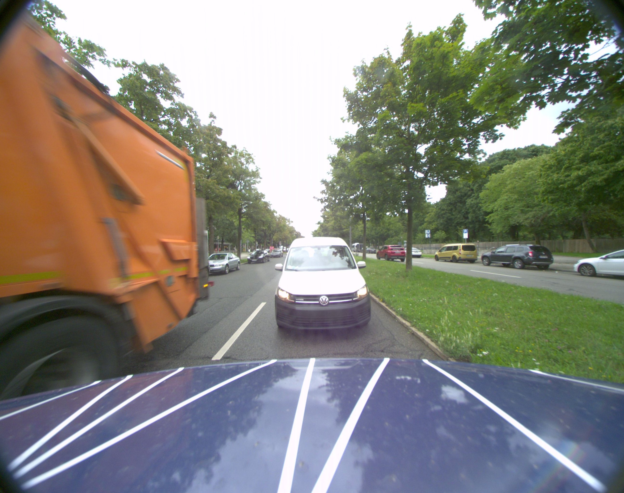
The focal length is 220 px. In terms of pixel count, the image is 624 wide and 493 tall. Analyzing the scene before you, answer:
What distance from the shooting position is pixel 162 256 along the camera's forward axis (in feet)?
9.77

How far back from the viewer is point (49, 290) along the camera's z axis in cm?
168

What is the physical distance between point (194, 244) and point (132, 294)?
1.40 meters

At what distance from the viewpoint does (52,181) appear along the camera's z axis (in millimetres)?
1654

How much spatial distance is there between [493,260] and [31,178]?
22.1 metres

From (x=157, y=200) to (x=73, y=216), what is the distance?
135 centimetres

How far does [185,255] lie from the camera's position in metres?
3.48

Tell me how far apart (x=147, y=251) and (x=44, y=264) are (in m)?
1.12

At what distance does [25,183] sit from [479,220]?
6523 centimetres

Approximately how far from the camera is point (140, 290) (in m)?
2.64

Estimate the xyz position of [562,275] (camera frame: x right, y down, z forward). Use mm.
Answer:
(13876, 1478, 12181)

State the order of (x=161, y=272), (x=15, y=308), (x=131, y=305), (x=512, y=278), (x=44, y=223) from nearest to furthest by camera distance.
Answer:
1. (x=15, y=308)
2. (x=44, y=223)
3. (x=131, y=305)
4. (x=161, y=272)
5. (x=512, y=278)

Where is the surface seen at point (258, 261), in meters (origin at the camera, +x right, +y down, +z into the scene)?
(-5.91, 1.30, 23.71)

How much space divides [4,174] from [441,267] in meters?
19.3

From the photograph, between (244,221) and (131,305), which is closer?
(131,305)

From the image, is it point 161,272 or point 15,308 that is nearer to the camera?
point 15,308

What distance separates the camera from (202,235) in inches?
153

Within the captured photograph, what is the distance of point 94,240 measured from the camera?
6.40 feet

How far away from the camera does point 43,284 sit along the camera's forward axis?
1653 millimetres

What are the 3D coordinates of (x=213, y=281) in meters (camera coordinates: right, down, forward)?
(-5.41, 1.75, 11.84)

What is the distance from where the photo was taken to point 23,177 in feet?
5.02

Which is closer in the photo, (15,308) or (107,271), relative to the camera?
(15,308)

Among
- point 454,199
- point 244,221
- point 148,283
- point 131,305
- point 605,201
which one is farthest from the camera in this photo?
point 454,199
